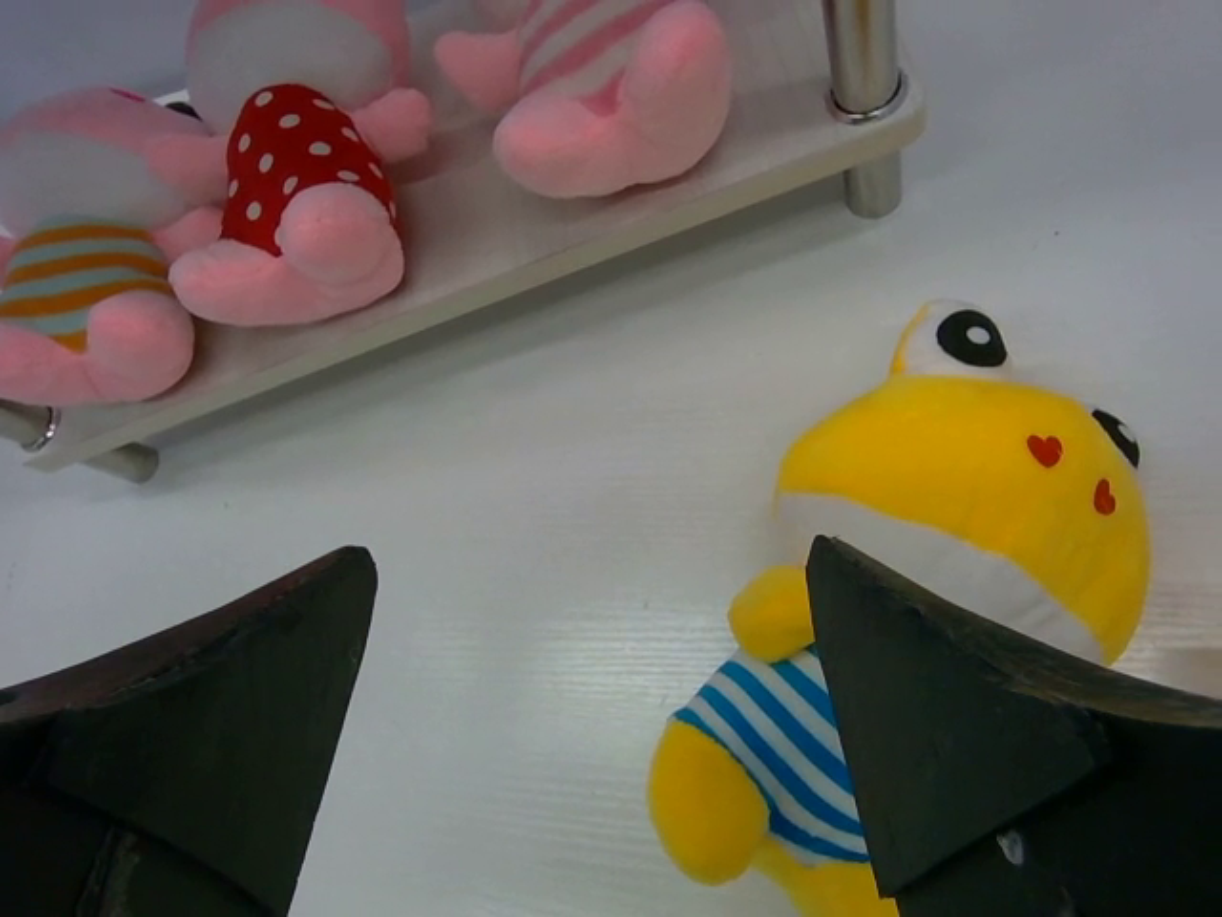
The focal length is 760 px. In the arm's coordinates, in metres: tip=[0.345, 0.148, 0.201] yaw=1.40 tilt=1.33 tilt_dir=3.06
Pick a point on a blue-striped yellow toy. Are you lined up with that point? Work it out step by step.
Blue-striped yellow toy: at (936, 554)
Where the gripper would land if lowered vertically: (729, 658)
Gap right in the image ≈ 0.067 m
Gap up in the image ≈ 0.020 m
Image right, in the arm's axes = (cos(yaw), sin(yaw)) = (cos(1.40), sin(1.40)) = (0.170, 0.985)
Image up, in the arm's axes = (-sin(yaw), cos(yaw)) = (-0.985, 0.170)
Move = gap right × image right + gap up × image up = 0.067 × (0.170, 0.985) + 0.020 × (-0.985, 0.170) = (-0.008, 0.069) m
Goal = tip + move = (0.345, 0.148) + (-0.008, 0.069) = (0.337, 0.217) m
Distance to move = √((-0.008)² + 0.069²) = 0.069 m
Lined up (within 0.02 m)? 0.069 ≥ 0.02, so no
